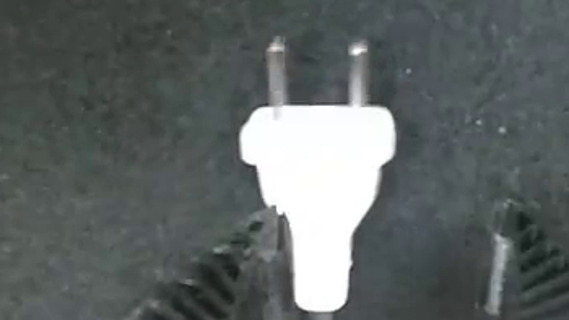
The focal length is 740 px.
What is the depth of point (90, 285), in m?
0.138
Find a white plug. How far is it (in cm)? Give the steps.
Pixel: (319, 158)
Edges: (241, 146), (377, 190)
Span in the image = √((377 - 241)² + (190 - 146)²) = 143 px
Physical span ≈ 2.4 cm
Depth = focal length · physical span / span in the image = 740 · 2.4 / 143 = 12.4 cm
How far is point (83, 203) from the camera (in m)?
0.132
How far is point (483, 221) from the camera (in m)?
0.136
